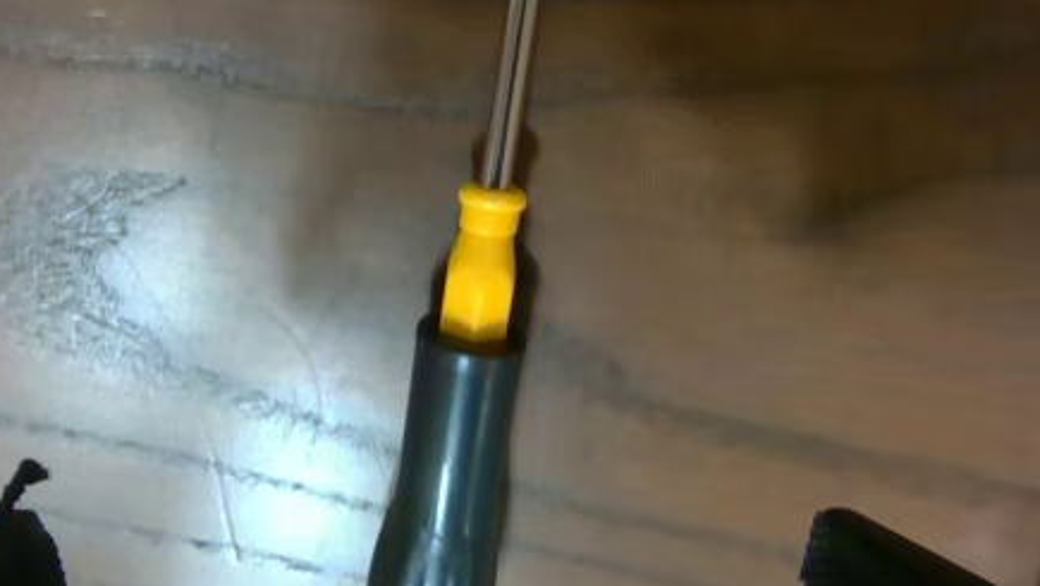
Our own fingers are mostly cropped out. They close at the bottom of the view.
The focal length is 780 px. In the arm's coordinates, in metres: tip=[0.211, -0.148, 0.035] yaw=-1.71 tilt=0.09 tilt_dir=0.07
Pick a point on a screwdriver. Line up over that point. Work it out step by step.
Screwdriver: at (438, 541)
Going straight down, the gripper lands at: (427, 432)
Gap right in the picture ≈ 0.002 m
Gap up in the picture ≈ -0.022 m
Picture right, in the arm's axes = (cos(yaw), sin(yaw)) = (cos(-1.71), sin(-1.71)) = (-0.139, -0.990)
Picture up, in the arm's axes = (-sin(yaw), cos(yaw)) = (0.990, -0.139)
Move = gap right * picture right + gap up * picture up = 0.002 * (-0.139, -0.990) + (-0.022) * (0.990, -0.139) = (-0.022, 0.001) m
Target = tip + move = (0.211, -0.148) + (-0.022, 0.001) = (0.189, -0.147) m
Length of the move = sqrt((-0.022)^2 + 0.001^2) = 0.022 m
Lined up to begin with (within 0.02 m)? 0.022 >= 0.02, so no
